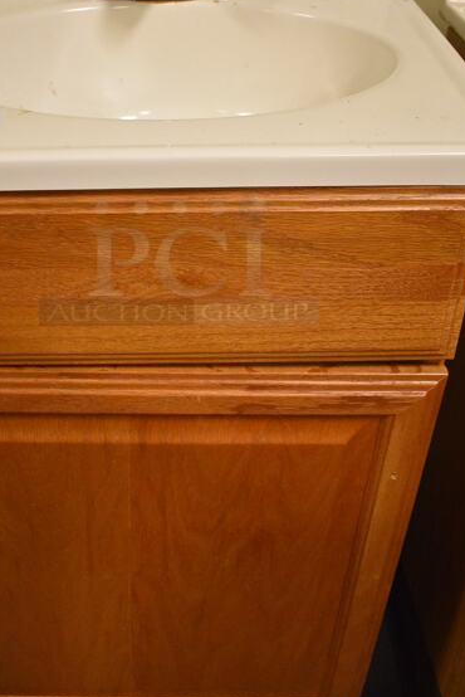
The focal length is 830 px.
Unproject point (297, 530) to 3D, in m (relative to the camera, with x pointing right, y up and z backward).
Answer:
(0.06, -0.16, -0.76)

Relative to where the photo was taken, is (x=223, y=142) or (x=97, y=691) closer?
(x=223, y=142)

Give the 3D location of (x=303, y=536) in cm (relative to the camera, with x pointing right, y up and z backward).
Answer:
(6, -17, -77)

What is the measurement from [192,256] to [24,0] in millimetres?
407

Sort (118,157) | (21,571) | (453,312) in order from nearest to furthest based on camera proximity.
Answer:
(118,157) → (453,312) → (21,571)

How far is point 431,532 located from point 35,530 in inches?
19.5

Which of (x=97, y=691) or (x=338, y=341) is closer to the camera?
(x=338, y=341)

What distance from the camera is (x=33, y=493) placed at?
727 millimetres

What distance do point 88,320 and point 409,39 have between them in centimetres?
39

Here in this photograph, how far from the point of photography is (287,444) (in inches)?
27.7

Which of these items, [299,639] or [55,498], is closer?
[55,498]

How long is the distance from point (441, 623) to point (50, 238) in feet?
2.17

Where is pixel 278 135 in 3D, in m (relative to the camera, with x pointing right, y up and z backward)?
(0.03, 0.15, -0.57)

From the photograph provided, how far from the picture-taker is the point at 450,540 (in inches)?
37.5

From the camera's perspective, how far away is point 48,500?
0.73 metres

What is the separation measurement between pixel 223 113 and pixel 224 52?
0.06 metres

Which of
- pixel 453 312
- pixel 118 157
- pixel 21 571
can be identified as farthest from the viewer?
pixel 21 571

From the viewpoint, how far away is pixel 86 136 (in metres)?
0.56

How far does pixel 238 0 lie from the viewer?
0.80 meters

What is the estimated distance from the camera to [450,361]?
0.97 metres

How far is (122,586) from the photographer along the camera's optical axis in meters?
0.80

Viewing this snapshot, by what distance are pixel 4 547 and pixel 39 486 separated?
85 millimetres

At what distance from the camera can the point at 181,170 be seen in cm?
54
